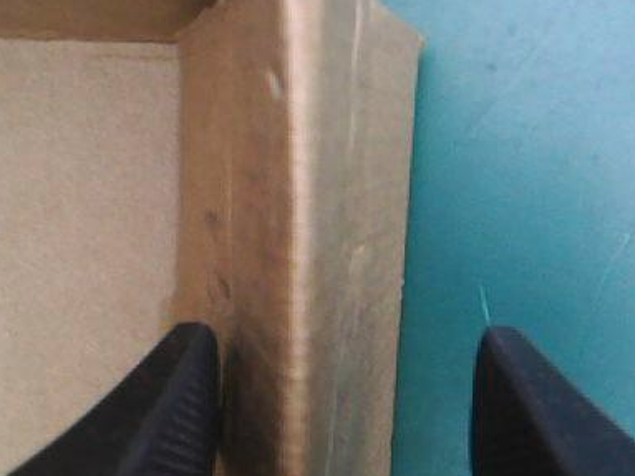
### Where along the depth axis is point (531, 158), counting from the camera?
19.0 centimeters

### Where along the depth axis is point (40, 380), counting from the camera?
22.0 centimeters

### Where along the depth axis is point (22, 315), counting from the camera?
21.9 centimeters

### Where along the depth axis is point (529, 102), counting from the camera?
18.9 centimeters

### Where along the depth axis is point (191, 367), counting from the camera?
10.5 centimeters

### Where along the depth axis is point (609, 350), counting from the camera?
19.0 centimeters

